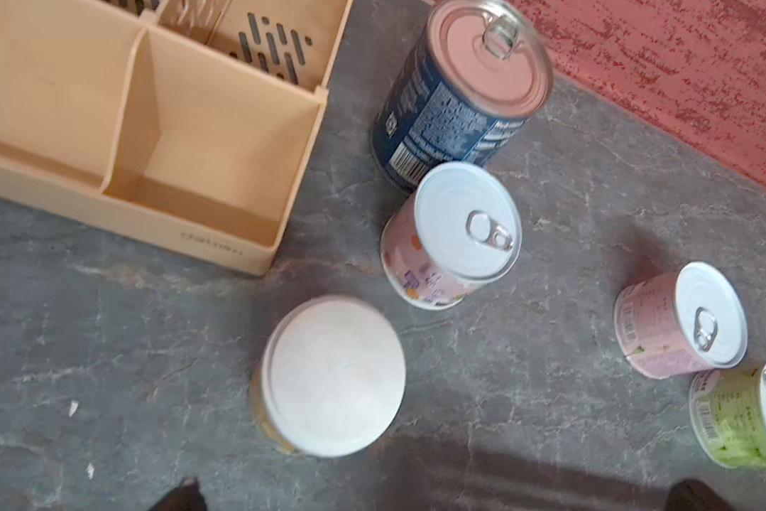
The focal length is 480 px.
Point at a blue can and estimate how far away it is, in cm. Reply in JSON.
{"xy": [472, 85], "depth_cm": 27.1}
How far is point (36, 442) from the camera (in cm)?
22.2
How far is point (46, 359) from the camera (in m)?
0.234
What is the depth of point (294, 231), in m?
0.310
